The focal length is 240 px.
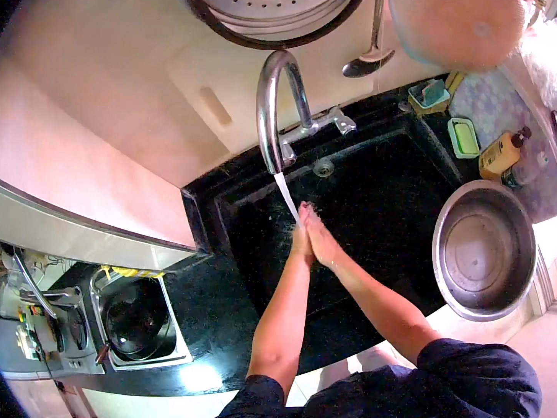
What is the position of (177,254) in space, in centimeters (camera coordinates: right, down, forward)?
(-25.2, 11.1, 53.4)

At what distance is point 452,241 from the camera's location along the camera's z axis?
1.512 ft

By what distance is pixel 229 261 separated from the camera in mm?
620

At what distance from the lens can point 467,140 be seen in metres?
0.491

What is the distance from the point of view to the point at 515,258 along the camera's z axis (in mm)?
353

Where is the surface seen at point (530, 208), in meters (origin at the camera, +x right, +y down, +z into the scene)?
(0.622, 0.004, 0.328)

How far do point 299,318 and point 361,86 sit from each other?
0.518m

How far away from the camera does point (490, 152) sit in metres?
0.426

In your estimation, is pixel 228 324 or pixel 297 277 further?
pixel 228 324

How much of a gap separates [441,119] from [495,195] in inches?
13.18

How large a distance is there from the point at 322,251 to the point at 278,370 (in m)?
0.259

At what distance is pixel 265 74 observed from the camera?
0.793ft

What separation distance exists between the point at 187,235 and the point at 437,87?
0.801 m

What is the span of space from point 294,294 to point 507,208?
22.47 inches

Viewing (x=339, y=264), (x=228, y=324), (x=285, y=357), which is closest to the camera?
(x=285, y=357)

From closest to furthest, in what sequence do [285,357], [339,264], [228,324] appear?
[285,357]
[339,264]
[228,324]

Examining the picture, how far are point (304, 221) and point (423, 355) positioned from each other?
361 mm

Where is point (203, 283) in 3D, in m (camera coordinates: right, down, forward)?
(-0.219, 0.209, 0.623)

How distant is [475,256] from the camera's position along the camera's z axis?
0.427 m

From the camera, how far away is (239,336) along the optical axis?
0.568 m

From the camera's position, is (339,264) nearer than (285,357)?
No

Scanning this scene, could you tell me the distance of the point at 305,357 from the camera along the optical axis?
0.487 metres
